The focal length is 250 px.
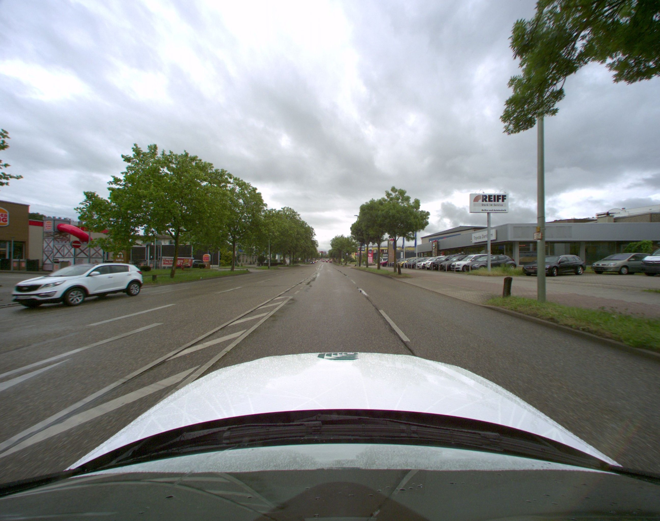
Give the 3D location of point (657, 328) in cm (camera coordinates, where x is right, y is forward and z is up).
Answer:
(548, 420, -116)

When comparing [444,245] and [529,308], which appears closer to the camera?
[529,308]

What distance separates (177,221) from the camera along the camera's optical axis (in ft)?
61.8

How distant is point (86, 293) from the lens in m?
10.0

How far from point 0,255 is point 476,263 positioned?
164 feet

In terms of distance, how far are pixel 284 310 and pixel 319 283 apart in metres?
8.61

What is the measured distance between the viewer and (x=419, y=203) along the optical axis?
21.1m

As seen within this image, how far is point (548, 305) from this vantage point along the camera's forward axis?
6.21 metres

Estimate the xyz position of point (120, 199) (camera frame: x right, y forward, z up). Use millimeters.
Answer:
(-14423, 16600, 3955)

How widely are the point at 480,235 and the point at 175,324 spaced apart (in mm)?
28835

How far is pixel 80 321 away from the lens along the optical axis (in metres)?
6.65

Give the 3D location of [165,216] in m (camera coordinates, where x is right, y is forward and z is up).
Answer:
(-12.29, 17.99, 3.04)

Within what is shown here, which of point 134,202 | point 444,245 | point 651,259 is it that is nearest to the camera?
point 651,259

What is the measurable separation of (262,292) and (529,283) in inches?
520

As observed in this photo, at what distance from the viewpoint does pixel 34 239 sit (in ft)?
85.4

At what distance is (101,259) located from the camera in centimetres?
2498

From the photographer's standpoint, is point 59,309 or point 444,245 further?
point 444,245

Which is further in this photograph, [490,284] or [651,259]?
[651,259]

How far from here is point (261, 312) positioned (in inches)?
285

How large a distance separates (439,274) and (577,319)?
15.7 metres

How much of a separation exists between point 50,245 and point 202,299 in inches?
1001

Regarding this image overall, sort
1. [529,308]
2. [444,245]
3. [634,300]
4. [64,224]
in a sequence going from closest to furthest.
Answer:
[529,308] < [634,300] < [64,224] < [444,245]

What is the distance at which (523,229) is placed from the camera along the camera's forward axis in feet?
72.6
